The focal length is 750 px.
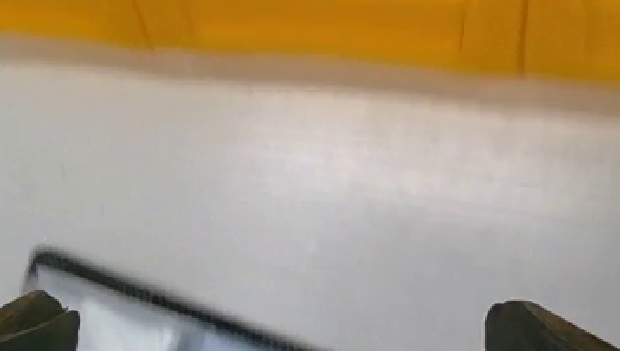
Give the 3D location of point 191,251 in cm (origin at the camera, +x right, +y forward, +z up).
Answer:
(-4.4, 27.4, -2.8)

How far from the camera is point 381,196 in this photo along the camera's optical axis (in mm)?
255

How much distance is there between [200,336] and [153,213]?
0.167 ft

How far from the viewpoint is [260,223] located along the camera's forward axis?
10.54 inches

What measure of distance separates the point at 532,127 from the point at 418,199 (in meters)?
0.043

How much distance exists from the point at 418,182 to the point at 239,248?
6.8 cm

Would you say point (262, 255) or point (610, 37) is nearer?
point (610, 37)

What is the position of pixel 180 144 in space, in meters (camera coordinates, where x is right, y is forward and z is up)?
(-0.049, 0.284, 0.011)

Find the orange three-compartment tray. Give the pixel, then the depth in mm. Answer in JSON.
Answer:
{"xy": [357, 4], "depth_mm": 216}

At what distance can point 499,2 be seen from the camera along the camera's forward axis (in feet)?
0.653

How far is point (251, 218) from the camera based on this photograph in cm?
26.9

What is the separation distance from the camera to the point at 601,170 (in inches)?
9.22

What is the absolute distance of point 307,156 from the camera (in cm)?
26.7

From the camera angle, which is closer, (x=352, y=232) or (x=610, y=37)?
(x=610, y=37)

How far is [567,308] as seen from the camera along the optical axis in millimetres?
229

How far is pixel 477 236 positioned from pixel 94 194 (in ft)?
0.486

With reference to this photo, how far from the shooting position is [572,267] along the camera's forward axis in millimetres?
231

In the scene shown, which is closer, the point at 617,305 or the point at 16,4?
the point at 617,305
